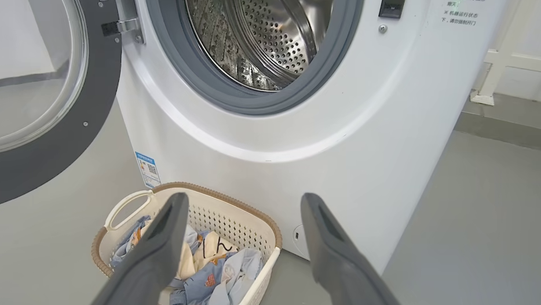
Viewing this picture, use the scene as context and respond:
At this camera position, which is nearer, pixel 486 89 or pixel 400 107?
pixel 400 107

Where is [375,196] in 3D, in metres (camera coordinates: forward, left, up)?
(0.398, -0.136, -0.058)

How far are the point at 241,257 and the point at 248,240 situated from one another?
0.06 meters

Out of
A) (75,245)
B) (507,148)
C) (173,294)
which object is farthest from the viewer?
(507,148)

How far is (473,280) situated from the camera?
549 millimetres

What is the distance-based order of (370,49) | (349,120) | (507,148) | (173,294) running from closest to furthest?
(370,49), (349,120), (173,294), (507,148)

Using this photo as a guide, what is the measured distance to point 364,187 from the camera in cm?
39.9

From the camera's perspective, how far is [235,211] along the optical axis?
514 mm

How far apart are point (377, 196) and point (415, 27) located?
8.09 inches

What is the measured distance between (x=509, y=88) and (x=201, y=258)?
1.18 meters

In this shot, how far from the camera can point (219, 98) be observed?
0.46 m

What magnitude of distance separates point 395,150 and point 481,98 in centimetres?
85.4

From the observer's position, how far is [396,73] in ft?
1.06

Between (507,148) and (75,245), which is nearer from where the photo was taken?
(75,245)

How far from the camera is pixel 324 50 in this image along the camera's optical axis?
34.4 centimetres

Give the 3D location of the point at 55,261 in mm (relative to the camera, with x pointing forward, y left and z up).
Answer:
(517, 425, -217)

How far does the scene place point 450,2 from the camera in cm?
26.2

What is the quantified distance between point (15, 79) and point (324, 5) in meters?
0.57

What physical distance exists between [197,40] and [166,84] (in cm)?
9.5

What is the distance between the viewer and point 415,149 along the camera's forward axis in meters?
0.34

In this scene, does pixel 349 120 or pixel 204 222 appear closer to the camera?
pixel 349 120

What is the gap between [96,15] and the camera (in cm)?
39.1

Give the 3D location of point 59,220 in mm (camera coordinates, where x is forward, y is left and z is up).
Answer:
(605, 485, -157)
